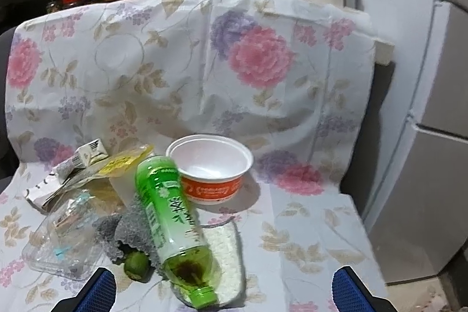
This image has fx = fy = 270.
Operator: To get the green plastic bottle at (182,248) over to the floral cloth at (275,72), would it have to go right or left in the image?
Robot: right
Operator: Vertical direction only, in the image: which way is the green plastic bottle from the floral cloth at (275,72), up or down?
Robot: down
Operator: Hey, can you tell me if the green plastic bottle is narrower than 4 inches? True or false?
Robot: true
